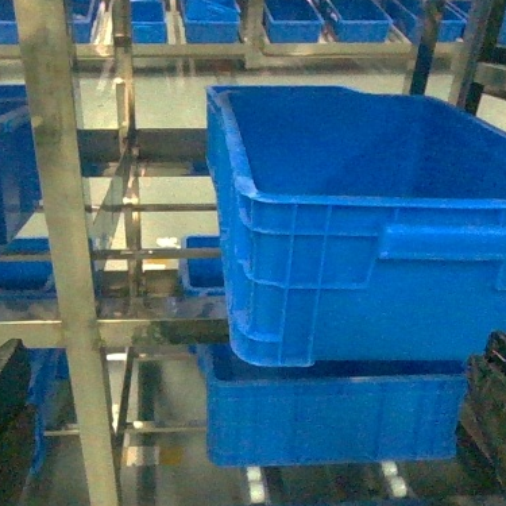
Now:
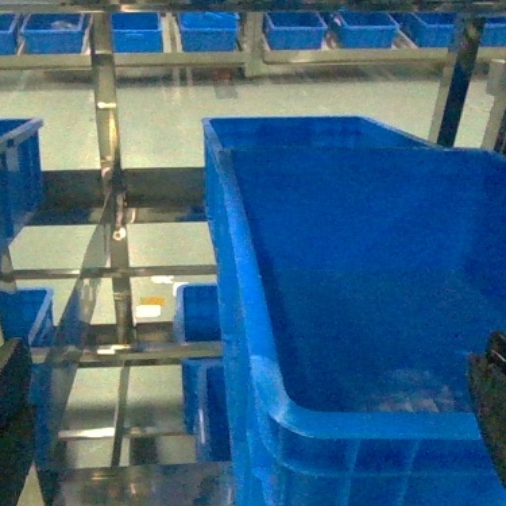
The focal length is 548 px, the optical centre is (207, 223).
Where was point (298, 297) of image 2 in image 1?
hidden
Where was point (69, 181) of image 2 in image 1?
[92, 139]
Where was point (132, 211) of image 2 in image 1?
[143, 167]
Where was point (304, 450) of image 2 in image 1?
[266, 217]
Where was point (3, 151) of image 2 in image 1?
hidden
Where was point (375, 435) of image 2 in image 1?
[306, 202]
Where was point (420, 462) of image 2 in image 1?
[334, 225]
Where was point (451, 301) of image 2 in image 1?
hidden
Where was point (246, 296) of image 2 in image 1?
[235, 156]
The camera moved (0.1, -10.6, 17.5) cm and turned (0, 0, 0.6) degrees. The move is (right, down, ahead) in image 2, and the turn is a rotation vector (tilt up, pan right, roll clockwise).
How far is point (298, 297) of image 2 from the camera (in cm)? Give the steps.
In image 1: hidden, so can't triangulate
Depth by eye ≈ 63.8 cm
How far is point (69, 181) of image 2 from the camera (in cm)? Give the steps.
In image 1: (92, 139)
Lens distortion: small
With the camera's turn undone = (92, 139) rotated by (0, 0, -0.6) degrees = (91, 140)
Disparity in y = 140 - 181 = -41 px
Pixels from centre = 140 - 223 = -83 px
Depth = (focal length · move down - pixels from centre · move ahead) / disparity = (548 · (-10.6) - (-83) · 17.5) / (-41) = (-5808.8 - (-1452.5)) / (-41) = -4356.3 / (-41) = 106.3 cm
